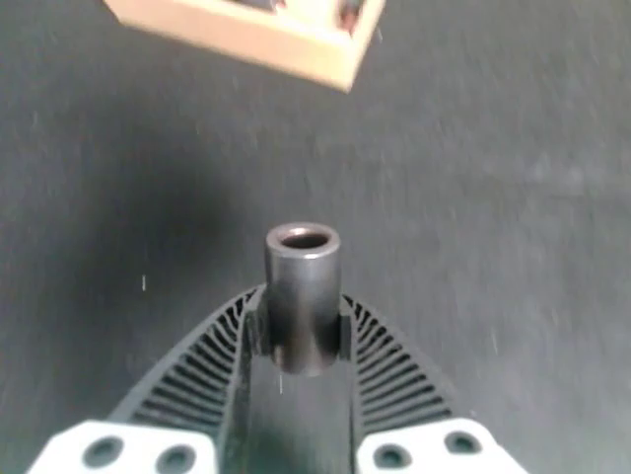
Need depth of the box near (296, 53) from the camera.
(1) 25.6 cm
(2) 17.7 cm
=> 1
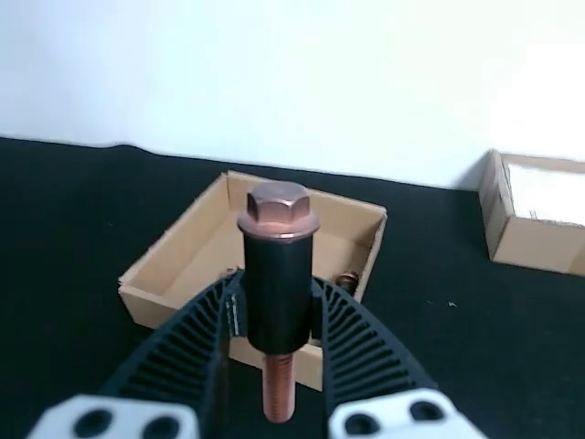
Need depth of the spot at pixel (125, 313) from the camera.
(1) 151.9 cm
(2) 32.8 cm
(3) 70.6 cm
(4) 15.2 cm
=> 2
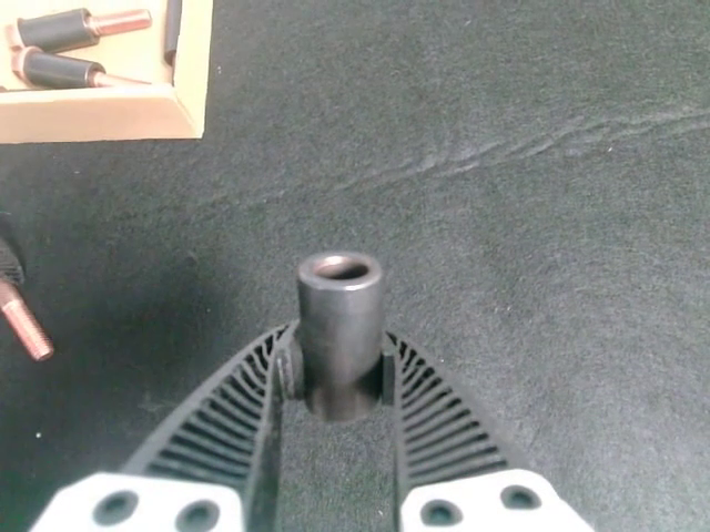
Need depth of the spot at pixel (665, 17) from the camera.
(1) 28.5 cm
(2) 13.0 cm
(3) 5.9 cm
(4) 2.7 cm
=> 1
